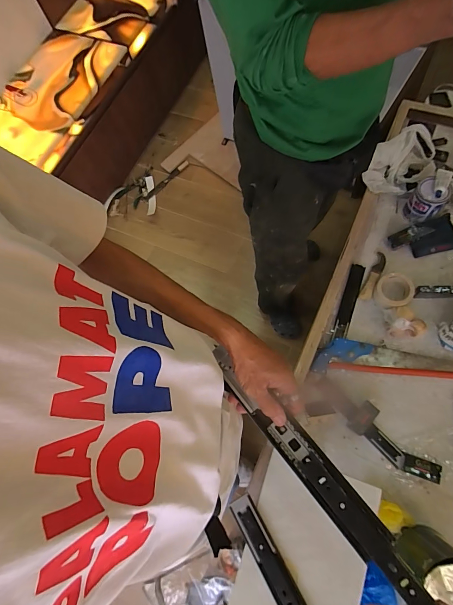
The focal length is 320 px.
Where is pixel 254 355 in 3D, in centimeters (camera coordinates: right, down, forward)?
(3.5, 6.6, 40.0)

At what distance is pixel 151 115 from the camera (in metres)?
1.671

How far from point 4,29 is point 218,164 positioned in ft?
3.325

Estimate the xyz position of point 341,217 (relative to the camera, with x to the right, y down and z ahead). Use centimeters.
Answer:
(54.9, -40.8, 153.5)

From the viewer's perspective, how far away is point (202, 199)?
63.85 inches

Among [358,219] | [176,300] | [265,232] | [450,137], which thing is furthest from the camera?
[450,137]

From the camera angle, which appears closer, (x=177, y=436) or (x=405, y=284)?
(x=177, y=436)

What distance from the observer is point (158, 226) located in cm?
159.4

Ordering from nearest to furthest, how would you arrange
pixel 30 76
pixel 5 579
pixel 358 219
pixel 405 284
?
pixel 5 579
pixel 405 284
pixel 358 219
pixel 30 76

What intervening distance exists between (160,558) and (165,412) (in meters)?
0.170

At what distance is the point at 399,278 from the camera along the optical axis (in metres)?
1.016

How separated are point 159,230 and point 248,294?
0.552 meters

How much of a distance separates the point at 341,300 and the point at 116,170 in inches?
47.95

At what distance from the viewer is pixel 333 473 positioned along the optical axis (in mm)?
382

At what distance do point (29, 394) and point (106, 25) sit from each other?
70.86 inches

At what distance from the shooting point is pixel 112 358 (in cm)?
22.2

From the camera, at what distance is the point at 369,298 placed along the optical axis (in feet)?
3.372

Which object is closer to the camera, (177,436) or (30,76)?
(177,436)

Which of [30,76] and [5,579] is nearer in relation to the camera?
[5,579]

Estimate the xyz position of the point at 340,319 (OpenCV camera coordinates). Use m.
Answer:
(0.358, 0.054, 1.009)

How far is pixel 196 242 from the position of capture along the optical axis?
1578 mm

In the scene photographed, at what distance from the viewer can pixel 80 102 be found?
131.6 cm

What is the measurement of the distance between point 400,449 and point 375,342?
300 mm
